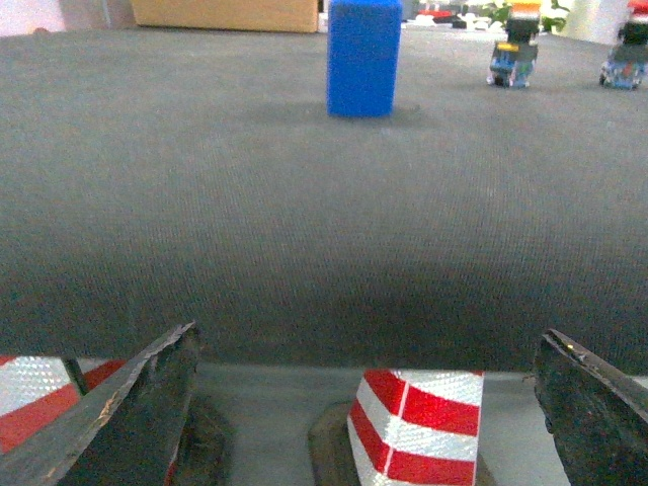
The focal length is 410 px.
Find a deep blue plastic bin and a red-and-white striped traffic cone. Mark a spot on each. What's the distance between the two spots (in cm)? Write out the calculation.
Deep blue plastic bin: at (362, 25), depth ≈ 27.1 cm
Red-and-white striped traffic cone: at (412, 420), depth ≈ 62.7 cm
Gap across the image ≈ 42.3 cm
Depth gap = 62.7 - 27.1 = 35.6 cm
Straight-line distance = √(gap across the image² + depth gap²) = √(42.3² + 35.6²) = 55.3 cm
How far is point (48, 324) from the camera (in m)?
0.17
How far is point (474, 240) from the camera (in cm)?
17.3
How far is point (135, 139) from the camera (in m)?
0.26
